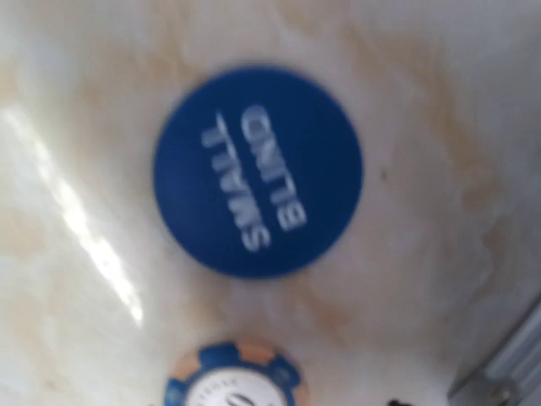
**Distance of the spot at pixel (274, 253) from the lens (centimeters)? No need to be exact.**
10 centimeters

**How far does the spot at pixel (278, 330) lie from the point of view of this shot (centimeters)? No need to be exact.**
11 centimeters

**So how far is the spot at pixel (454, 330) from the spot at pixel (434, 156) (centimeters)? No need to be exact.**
5 centimeters

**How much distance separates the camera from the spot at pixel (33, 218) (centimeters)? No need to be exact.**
10 centimeters

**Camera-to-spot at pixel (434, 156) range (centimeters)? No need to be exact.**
10 centimeters

